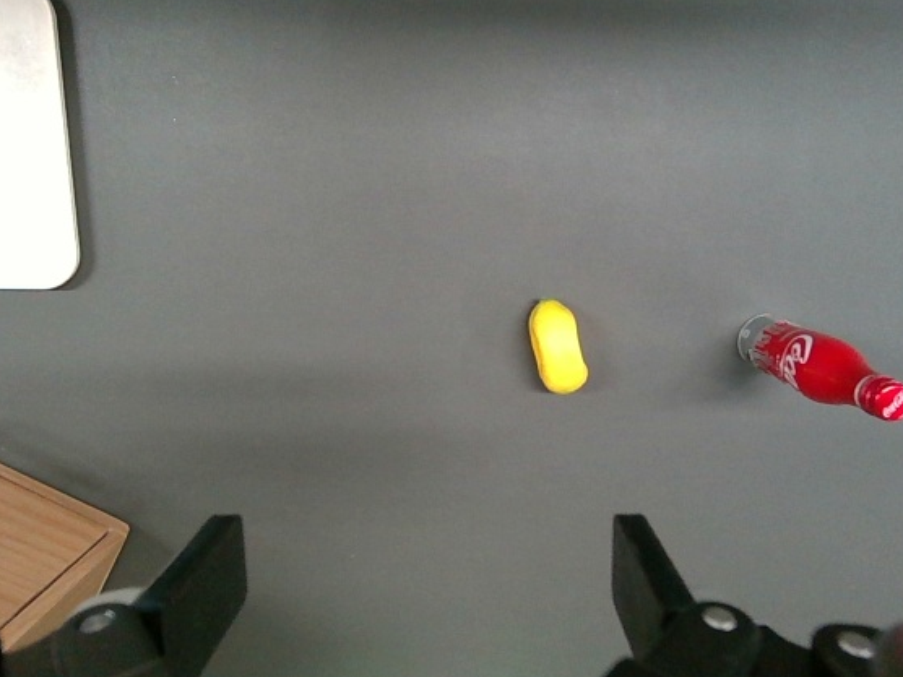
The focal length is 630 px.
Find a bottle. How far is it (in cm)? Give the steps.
Position in the image: (812, 361)
Opposite edges: (813, 400), (837, 340)
Size in pixels = √((837 − 813)² + (400 − 340)²) = 65 px
Real size ≈ 5.1 cm
Distance = focal length × real size / size in pixels = 630 × 5.1 / 65 = 49.4 cm
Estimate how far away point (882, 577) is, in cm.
64.6
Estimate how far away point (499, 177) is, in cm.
56.1
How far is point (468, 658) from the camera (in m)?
0.651
